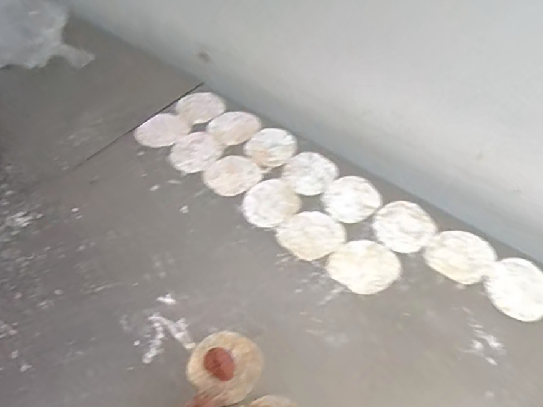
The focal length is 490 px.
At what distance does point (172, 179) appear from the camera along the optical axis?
2.505ft

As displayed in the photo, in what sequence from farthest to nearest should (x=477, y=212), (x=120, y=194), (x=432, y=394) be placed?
1. (x=120, y=194)
2. (x=477, y=212)
3. (x=432, y=394)

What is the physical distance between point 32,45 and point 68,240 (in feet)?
1.713

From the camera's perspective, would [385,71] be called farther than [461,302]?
Yes

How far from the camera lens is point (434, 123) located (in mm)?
673

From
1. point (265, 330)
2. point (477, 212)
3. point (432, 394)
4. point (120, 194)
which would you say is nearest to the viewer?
point (432, 394)

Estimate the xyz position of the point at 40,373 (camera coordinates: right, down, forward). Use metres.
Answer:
(-0.267, 0.197, 0.561)

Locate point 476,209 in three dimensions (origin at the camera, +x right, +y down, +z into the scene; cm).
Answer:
(28.1, 0.8, 66.7)

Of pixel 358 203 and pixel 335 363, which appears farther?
pixel 358 203

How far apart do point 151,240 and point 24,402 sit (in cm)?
24.6

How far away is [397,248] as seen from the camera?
665 millimetres

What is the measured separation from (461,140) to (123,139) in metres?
0.536

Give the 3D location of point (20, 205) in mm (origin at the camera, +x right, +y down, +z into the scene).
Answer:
(-380, 3, 735)

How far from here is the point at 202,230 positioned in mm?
697

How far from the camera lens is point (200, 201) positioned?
28.95 inches

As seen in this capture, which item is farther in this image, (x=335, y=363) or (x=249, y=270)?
(x=249, y=270)

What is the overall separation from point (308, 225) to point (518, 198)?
0.916ft

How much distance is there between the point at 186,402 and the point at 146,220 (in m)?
0.278

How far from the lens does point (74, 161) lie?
81.8cm

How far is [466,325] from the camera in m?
0.585

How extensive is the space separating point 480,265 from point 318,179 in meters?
0.255

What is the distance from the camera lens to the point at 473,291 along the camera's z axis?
24.32 inches

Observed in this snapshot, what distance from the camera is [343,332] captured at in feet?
1.928
